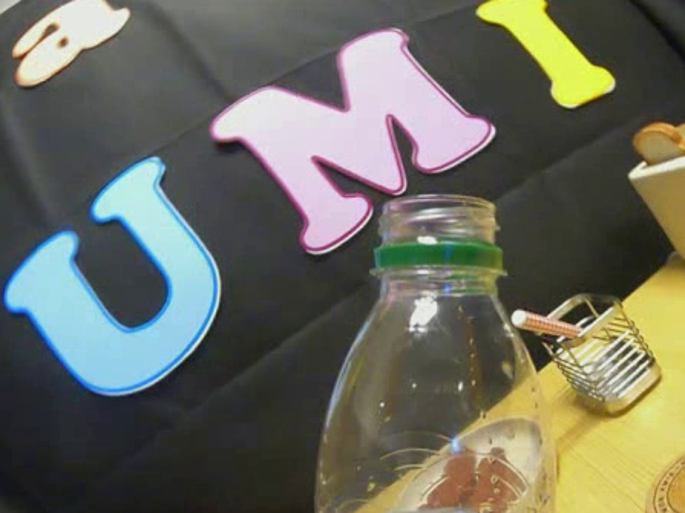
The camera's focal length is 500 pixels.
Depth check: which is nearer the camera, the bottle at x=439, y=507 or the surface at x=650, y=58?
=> the bottle at x=439, y=507
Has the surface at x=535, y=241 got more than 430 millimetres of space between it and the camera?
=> yes
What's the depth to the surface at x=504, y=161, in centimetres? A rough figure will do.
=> 75 centimetres
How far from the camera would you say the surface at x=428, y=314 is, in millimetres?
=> 106 millimetres
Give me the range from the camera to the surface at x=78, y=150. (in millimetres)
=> 716 millimetres
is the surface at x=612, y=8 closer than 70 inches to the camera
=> yes
